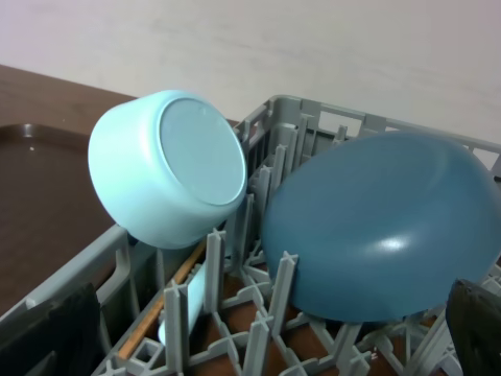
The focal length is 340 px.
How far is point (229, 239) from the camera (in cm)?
31.1
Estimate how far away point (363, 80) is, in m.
0.544
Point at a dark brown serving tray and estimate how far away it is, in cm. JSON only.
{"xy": [25, 215], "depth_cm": 34.9}
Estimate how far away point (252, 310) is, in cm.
28.9
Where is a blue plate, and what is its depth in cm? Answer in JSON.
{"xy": [387, 212], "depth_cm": 22.3}
